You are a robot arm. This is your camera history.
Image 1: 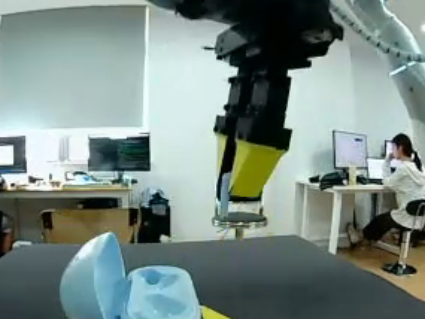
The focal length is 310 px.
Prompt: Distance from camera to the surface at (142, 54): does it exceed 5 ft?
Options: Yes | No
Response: Yes

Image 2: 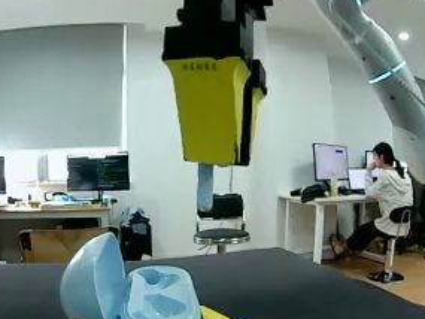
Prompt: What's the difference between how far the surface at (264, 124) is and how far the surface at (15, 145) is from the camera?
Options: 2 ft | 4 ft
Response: 2 ft

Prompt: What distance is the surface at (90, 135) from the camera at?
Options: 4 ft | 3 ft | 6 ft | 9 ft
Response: 9 ft

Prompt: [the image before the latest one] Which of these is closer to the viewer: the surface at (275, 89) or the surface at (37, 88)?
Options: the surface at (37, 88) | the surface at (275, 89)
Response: the surface at (275, 89)

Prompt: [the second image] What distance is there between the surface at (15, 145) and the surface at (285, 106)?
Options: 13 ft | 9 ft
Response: 9 ft

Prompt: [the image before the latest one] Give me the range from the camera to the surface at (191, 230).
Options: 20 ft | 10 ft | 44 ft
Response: 10 ft

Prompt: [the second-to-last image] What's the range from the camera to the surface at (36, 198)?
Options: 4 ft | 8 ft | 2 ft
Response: 8 ft

